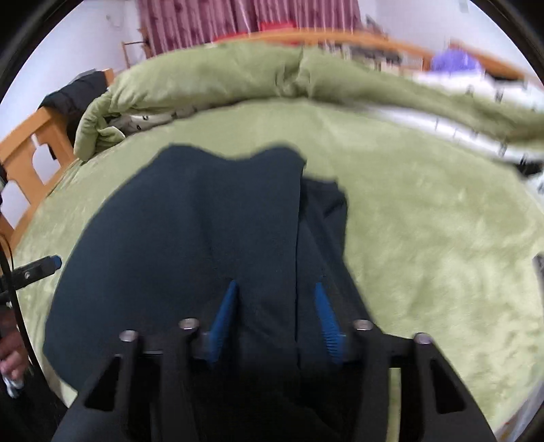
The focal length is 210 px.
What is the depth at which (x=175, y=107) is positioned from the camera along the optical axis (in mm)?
522

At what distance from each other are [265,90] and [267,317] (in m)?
0.590

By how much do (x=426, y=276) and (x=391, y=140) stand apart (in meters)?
0.272

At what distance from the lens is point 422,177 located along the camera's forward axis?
237mm

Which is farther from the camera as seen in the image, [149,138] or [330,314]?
[149,138]

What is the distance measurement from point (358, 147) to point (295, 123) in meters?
0.150

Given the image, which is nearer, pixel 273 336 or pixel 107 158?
pixel 273 336

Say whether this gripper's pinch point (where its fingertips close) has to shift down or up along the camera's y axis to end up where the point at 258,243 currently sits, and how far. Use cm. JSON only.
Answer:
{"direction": "up", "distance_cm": 2.8}

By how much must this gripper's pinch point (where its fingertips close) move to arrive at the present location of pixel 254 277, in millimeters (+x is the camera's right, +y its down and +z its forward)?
(-16, -5, 13)

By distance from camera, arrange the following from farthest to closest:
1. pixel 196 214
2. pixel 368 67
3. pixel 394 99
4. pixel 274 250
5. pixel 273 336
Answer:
pixel 368 67
pixel 394 99
pixel 196 214
pixel 274 250
pixel 273 336

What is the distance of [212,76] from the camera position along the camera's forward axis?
0.456 m

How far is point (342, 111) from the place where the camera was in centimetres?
42.4

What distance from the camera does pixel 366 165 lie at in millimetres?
264

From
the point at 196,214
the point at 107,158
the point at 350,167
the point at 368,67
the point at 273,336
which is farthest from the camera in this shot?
the point at 107,158

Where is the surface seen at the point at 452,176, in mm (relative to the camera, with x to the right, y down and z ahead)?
(278, -88, 235)

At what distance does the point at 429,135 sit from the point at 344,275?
1.364ft

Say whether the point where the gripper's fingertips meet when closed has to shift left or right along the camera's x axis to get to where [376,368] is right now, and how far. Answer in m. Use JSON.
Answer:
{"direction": "right", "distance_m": 0.032}

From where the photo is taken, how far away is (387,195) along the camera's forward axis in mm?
220

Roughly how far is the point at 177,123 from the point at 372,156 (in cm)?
54.8

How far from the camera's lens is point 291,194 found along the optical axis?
6.94 inches

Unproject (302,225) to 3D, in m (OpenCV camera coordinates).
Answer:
(0.021, -0.005, 0.167)

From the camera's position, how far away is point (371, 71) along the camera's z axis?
14.67 inches

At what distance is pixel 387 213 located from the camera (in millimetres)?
202

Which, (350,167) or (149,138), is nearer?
(350,167)

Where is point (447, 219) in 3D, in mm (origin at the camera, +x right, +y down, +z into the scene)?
(201, -15, 185)

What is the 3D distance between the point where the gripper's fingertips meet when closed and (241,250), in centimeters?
4.4

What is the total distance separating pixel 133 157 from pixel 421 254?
600 mm
